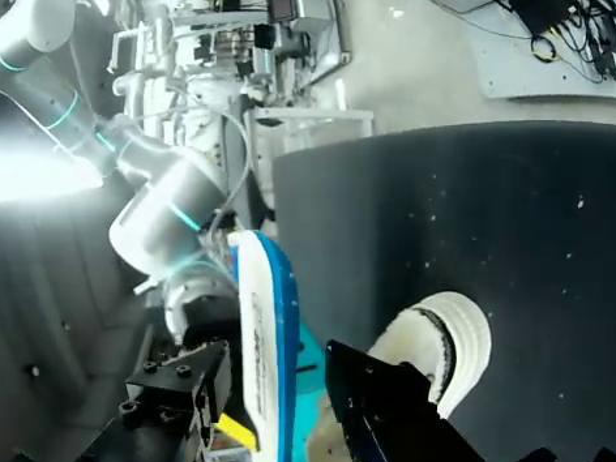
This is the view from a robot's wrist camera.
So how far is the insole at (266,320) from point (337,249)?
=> Around 316 millimetres.
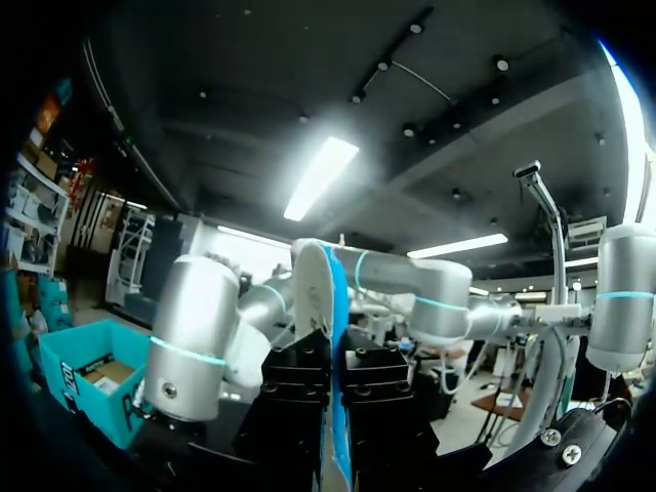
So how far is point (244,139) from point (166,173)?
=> Around 2172 millimetres.
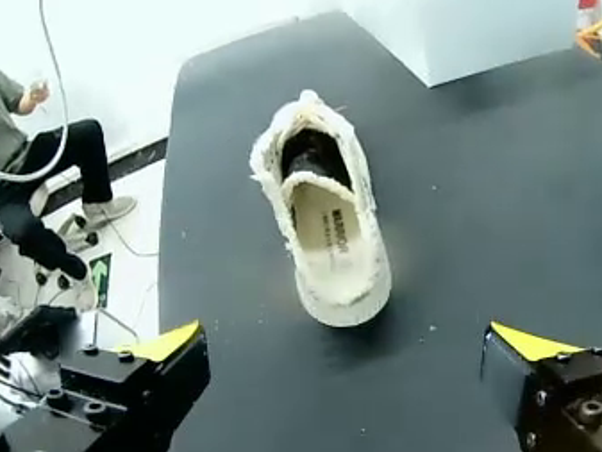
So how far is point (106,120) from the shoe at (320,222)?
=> Around 1745 millimetres.
